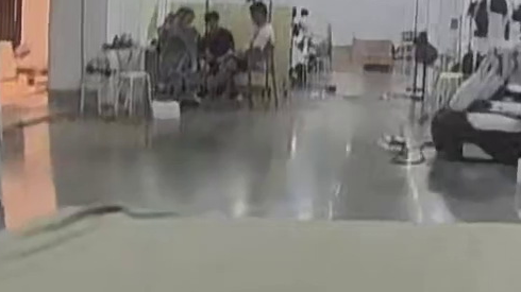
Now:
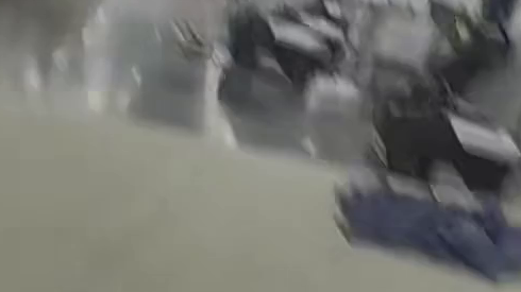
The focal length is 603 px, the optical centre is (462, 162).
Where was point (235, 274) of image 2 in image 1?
out of view
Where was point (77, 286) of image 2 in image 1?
out of view
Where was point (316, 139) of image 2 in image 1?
out of view
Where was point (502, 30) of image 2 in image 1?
out of view
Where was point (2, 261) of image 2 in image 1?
out of view
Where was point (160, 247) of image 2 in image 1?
out of view
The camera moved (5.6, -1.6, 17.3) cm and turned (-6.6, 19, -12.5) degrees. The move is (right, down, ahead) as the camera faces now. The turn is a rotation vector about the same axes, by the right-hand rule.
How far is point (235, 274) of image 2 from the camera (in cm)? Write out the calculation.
Match in image 1: out of view, so can't triangulate
Estimated depth ≈ 67.4 cm
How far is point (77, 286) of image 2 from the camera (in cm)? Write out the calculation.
Match in image 1: out of view, so can't triangulate
Estimated depth ≈ 51.9 cm
